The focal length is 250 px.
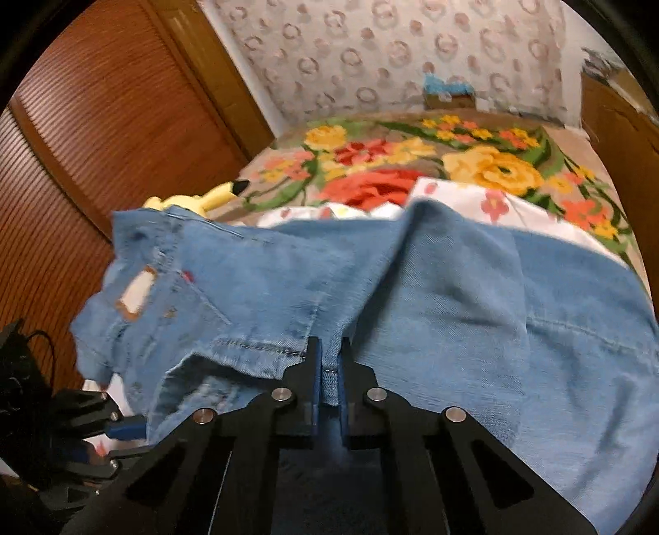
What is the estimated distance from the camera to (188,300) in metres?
0.190

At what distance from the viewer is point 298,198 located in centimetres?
69.2

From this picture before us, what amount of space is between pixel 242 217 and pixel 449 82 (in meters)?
1.455

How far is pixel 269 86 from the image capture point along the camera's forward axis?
60.16 inches

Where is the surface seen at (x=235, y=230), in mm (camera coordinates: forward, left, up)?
(208, 76, 44)

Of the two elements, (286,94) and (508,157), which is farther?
(286,94)

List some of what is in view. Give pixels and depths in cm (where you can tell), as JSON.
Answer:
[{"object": "bed", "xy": [473, 164], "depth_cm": 56.3}, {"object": "yellow plush toy", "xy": [193, 202]}, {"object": "floral sheet", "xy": [494, 205]}]

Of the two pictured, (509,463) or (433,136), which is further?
(433,136)

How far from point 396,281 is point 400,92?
171.0cm

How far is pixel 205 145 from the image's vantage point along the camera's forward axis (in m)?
0.870

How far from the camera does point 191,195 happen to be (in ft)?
2.808

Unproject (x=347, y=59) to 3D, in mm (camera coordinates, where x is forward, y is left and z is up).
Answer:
(1202, -141, 1426)

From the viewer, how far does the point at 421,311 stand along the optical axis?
0.143 meters

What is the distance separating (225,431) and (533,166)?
2.715 feet

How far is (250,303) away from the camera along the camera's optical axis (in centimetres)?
16.2

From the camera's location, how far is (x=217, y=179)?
956 mm

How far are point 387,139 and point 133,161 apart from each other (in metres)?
0.875

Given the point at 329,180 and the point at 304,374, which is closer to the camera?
the point at 304,374
